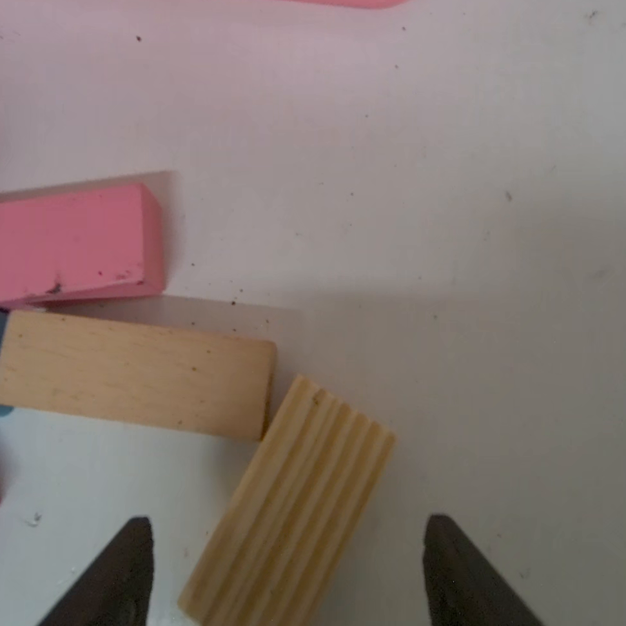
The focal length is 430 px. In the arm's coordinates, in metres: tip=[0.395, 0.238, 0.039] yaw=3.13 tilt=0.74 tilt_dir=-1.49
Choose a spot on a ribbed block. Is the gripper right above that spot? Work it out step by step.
Ribbed block: at (314, 454)
Going straight down, the gripper lands at: (287, 533)
Gap right in the image ≈ 0.008 m
Gap up in the image ≈ 0.018 m
Image right, in the arm's axes = (cos(yaw), sin(yaw)) = (cos(3.13), sin(3.13)) = (-1.000, 0.012)
Image up, in the arm's axes = (-sin(yaw), cos(yaw)) = (-0.012, -1.000)
Move = gap right · image right + gap up · image up = 0.008 · (-1.000, 0.012) + 0.018 · (-0.012, -1.000) = (-0.008, -0.018) m
New position = tip + move = (0.395, 0.238) + (-0.008, -0.018) = (0.387, 0.220) m
Length of the move = √((-0.008)² + (-0.018)²) = 0.01970 m
Lined up (within 0.02 m)? 0.01970 < 0.02, so yes
